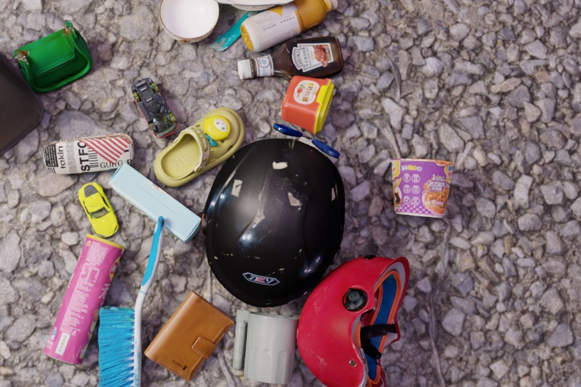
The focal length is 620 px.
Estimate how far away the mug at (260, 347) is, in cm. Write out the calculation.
Edge pixels: (267, 314), (260, 382)
Physical span across the view: about 11.5 cm
Span in pixels = sqrt((267 - 260)^2 + (382 - 314)^2) = 68 px
Distance from the camera = focal length * physical span / span in pixels = 620 * 11.5 / 68 = 104.9 cm
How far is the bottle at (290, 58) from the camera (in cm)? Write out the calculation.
Edge pixels: (237, 64), (342, 56)
Physical span across the view: about 20.0 cm
Span in pixels = sqrt((342 - 237)^2 + (64 - 56)^2) = 105 px
Distance from the camera = focal length * physical span / span in pixels = 620 * 20.0 / 105 = 118.1 cm
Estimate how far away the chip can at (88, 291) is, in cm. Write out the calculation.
Edge pixels: (106, 240), (60, 361)
Physical span across the view: about 22.3 cm
Span in pixels = sqrt((106 - 60)^2 + (361 - 240)^2) = 129 px
Distance from the camera = focal length * physical span / span in pixels = 620 * 22.3 / 129 = 107.2 cm
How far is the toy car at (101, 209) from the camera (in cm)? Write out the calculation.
Edge pixels: (85, 183), (111, 236)
Physical span across the view: about 10.6 cm
Span in pixels = sqrt((111 - 85)^2 + (236 - 183)^2) = 59 px
Distance from the camera = focal length * physical span / span in pixels = 620 * 10.6 / 59 = 111.4 cm
